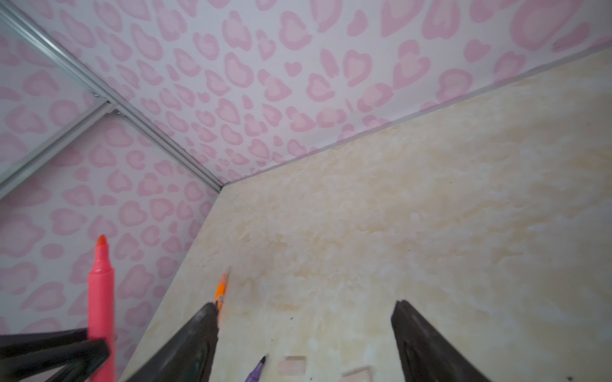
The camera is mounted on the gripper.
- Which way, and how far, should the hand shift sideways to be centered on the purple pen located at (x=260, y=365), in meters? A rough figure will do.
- left 0.06 meters
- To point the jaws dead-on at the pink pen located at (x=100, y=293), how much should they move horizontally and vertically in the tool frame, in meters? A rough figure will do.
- left 0.15 meters; down 0.05 meters
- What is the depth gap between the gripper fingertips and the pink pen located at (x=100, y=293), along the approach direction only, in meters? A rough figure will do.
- 0.05 meters
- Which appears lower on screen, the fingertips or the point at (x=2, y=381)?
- the point at (x=2, y=381)
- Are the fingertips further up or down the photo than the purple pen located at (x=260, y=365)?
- up
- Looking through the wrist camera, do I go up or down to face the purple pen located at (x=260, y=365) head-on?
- down
